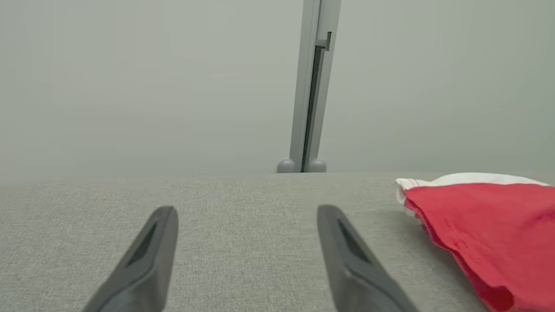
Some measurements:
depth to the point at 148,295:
74 millimeters.
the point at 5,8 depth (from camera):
582 millimeters.
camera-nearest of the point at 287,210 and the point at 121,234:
The point at 121,234.
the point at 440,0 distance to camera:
704 millimeters.
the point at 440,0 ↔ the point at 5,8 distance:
776 millimeters.
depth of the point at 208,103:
711 millimeters.
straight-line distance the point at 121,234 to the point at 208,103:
454 millimeters.
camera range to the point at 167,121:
710 millimeters.
